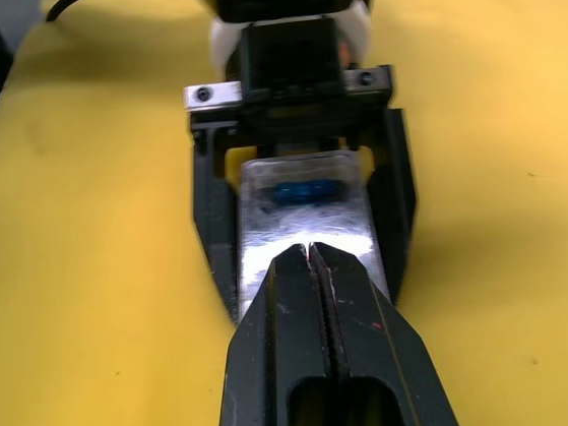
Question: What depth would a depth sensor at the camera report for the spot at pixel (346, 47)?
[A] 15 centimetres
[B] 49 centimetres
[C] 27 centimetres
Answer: [A]

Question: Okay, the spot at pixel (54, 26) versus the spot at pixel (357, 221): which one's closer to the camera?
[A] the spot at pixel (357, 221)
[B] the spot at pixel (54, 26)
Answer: [A]

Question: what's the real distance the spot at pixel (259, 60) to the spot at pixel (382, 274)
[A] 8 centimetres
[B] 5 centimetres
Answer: [A]

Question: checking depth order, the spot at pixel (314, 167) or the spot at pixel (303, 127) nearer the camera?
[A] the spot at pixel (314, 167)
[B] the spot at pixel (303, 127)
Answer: [A]

